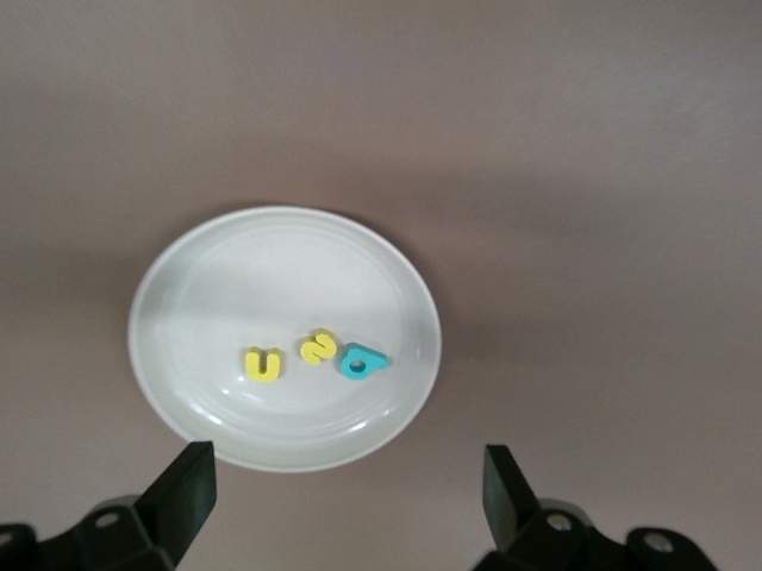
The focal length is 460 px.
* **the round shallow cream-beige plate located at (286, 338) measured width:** 8 in
